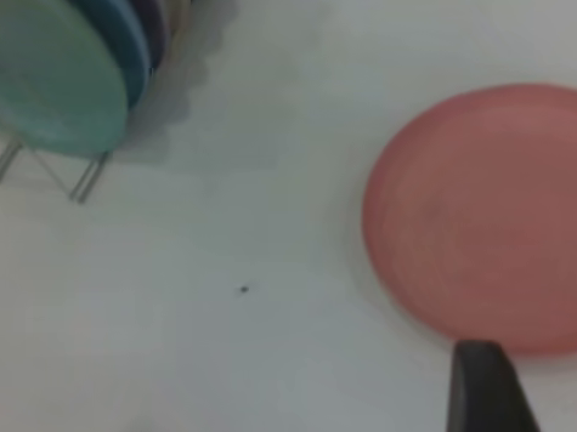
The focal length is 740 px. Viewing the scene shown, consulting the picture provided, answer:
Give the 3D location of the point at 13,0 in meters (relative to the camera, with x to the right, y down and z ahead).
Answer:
(-0.174, -0.137, 0.475)

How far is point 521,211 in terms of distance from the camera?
19.09 inches

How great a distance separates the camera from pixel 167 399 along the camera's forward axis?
47.4 centimetres

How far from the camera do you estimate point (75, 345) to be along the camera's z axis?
511 millimetres

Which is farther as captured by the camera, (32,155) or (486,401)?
(32,155)

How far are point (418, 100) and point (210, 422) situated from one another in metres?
0.28

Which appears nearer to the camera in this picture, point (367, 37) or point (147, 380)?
point (147, 380)

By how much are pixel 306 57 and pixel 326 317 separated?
235 mm

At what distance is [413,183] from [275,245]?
0.11m

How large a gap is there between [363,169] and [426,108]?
69 millimetres

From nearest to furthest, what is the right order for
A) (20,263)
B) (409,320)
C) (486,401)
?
(486,401)
(409,320)
(20,263)

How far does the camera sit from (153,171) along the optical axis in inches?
22.78

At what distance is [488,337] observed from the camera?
0.45 metres

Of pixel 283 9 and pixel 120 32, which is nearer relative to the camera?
pixel 120 32

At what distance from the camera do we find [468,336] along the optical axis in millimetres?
448

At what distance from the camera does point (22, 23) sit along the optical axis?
19.33 inches

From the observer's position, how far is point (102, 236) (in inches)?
21.88

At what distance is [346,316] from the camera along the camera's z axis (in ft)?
1.56

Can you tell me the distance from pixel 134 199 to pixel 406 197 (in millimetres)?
208

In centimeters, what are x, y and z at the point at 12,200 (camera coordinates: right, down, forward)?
(-21.8, -1.2, 59.4)

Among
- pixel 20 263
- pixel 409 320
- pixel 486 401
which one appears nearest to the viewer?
pixel 486 401

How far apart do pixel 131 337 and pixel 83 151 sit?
167 mm

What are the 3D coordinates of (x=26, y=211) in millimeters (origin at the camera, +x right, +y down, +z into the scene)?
(-205, -3, 584)
